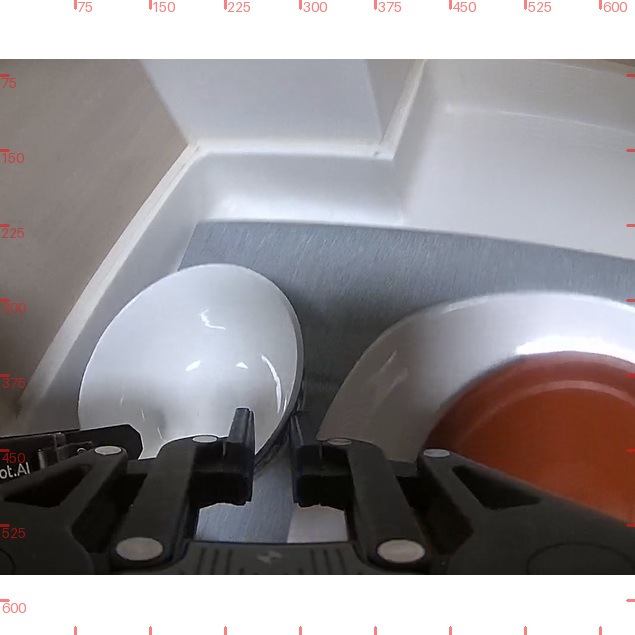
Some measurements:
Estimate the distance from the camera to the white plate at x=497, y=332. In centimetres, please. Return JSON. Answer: {"result_cm": 19.6}
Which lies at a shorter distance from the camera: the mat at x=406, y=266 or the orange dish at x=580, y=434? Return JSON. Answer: {"result": "orange dish"}
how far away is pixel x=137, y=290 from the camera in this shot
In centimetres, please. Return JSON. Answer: {"result_cm": 27.2}
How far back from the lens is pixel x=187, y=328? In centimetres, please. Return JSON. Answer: {"result_cm": 20.3}
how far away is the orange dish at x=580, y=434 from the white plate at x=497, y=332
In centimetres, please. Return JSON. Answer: {"result_cm": 6.2}
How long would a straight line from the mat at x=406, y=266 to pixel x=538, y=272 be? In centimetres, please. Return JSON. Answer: {"result_cm": 7.6}
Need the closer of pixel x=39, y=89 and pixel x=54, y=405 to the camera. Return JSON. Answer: {"result": "pixel x=39, y=89"}
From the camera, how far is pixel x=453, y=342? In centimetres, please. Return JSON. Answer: {"result_cm": 19.7}
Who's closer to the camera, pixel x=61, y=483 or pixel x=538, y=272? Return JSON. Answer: {"result": "pixel x=61, y=483"}
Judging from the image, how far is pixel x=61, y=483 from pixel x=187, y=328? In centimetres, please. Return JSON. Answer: {"result_cm": 13.6}
